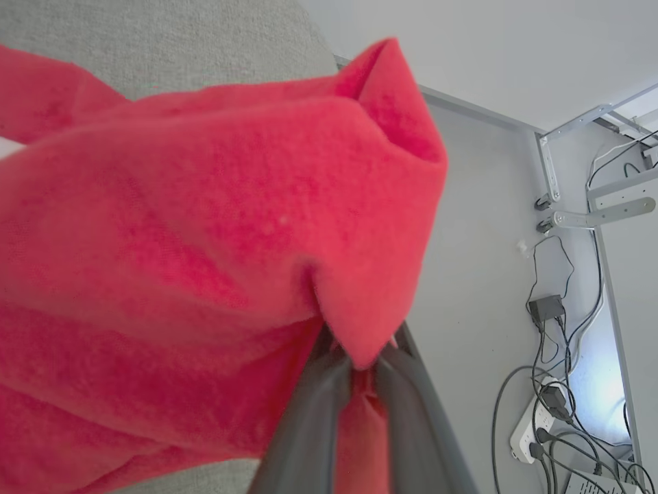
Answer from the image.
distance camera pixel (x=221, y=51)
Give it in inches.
That's 10.4 in.
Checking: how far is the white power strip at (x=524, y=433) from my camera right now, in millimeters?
708 mm from the camera.
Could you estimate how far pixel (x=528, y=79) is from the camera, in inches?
Looks like 29.2 in.
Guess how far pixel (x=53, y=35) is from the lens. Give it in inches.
7.9 in or so.
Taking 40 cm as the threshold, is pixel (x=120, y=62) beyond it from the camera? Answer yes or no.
No.
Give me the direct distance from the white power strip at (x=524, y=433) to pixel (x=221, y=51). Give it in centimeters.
They're about 88.4 cm apart.
